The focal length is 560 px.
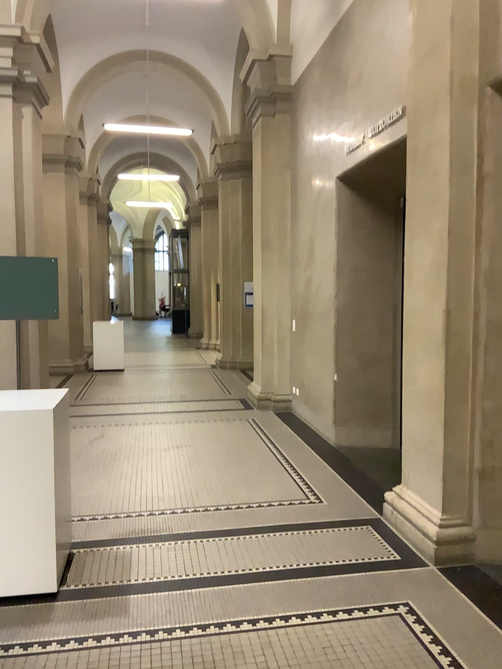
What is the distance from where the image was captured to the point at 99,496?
4281 mm

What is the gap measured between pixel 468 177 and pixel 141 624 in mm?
2956

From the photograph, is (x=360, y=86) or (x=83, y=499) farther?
(x=360, y=86)

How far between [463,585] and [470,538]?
34cm

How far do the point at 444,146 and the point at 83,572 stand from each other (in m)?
3.21

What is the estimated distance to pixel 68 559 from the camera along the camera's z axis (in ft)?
10.9

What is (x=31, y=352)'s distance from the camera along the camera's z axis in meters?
3.66

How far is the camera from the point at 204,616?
2.72 meters

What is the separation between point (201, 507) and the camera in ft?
13.4

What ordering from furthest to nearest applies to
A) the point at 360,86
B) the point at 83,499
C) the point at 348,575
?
the point at 360,86
the point at 83,499
the point at 348,575

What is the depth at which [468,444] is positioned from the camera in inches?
130

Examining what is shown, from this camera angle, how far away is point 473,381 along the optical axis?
327 centimetres

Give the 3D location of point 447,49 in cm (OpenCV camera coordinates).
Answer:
(114, -160, 321)

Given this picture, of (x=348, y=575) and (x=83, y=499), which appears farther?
(x=83, y=499)

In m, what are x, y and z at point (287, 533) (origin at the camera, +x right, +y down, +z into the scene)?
(0.25, 1.35, 3.67)

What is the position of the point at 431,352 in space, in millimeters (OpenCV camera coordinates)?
(1126, 159, 3463)

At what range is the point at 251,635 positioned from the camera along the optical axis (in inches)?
101

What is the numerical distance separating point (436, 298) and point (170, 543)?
7.40 feet

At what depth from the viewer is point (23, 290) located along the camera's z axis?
3.60 meters

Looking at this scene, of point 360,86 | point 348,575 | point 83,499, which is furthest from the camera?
point 360,86

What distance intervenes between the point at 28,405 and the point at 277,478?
2.39 m

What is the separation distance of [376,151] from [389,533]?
293 centimetres
